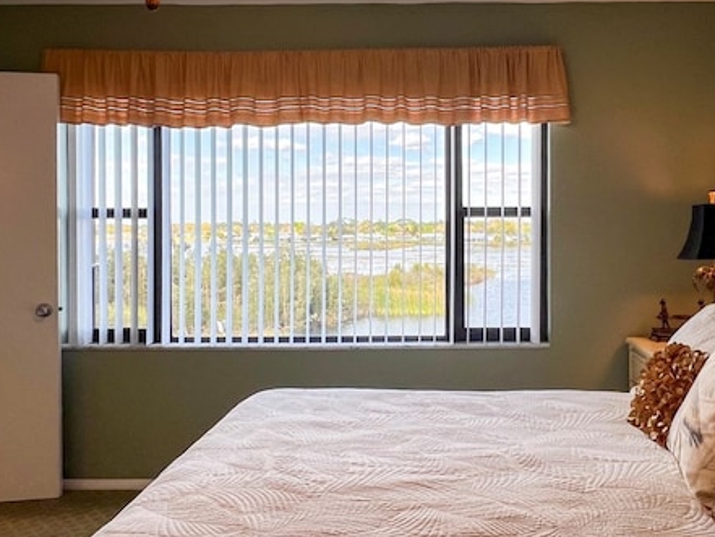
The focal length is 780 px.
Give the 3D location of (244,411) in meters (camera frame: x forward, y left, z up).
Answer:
(2.52, 0.36, -0.46)

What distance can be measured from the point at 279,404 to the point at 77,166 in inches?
79.8

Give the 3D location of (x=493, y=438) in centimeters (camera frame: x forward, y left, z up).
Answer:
(214, -38, -48)

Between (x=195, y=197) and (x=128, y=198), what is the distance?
0.34m

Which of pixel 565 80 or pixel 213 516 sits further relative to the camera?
pixel 565 80

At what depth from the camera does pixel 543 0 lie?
3.76 metres

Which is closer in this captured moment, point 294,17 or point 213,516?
point 213,516

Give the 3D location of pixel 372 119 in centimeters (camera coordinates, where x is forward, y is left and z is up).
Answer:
(380, -7, 72)

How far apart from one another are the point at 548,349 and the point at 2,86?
9.48ft

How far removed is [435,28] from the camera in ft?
12.6

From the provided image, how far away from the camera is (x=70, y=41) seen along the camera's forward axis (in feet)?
13.1

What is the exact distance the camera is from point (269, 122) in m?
3.84

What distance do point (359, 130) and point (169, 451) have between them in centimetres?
187

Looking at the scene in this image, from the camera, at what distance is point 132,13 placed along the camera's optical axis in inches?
156

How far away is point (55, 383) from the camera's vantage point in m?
3.81

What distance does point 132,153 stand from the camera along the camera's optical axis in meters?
3.97

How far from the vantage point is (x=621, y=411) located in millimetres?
2415

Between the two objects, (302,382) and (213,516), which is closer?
(213,516)

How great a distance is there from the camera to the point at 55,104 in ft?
12.5

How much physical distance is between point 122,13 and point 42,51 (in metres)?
0.43

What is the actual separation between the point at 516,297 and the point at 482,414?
1534mm
